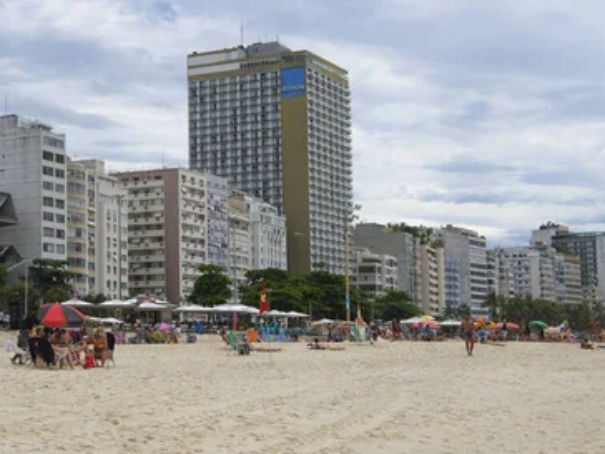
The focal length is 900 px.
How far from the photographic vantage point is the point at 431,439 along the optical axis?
12.8m

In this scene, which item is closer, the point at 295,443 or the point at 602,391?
the point at 295,443

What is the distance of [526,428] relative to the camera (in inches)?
582

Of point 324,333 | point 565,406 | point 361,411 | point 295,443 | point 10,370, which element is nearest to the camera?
point 295,443

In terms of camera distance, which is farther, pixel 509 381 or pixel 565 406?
pixel 509 381

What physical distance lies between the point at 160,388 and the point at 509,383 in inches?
402

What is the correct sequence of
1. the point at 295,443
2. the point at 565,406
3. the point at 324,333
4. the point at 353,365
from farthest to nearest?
the point at 324,333 → the point at 353,365 → the point at 565,406 → the point at 295,443

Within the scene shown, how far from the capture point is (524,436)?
13.9 m

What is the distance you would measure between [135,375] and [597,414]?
11.0 meters

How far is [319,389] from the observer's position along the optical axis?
19.3m

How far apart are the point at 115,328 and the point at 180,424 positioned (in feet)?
146

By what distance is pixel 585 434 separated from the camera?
14530 mm

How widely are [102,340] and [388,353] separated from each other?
19.9 meters

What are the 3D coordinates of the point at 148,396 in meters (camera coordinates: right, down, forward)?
(-2.84, 3.13, 16.49)

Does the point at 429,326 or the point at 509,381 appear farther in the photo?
the point at 429,326

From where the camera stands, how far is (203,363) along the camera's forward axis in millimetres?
29643

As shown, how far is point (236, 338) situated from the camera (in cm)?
3775

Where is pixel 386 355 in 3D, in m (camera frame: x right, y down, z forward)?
(3.73, 5.71, 40.33)

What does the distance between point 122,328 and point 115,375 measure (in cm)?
3642

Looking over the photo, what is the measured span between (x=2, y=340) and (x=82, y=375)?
2197 cm

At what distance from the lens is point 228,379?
2188 centimetres

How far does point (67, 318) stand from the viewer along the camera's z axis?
26.3 m

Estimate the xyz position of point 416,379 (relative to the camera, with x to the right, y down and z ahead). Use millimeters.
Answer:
(2951, 3977, 23536)
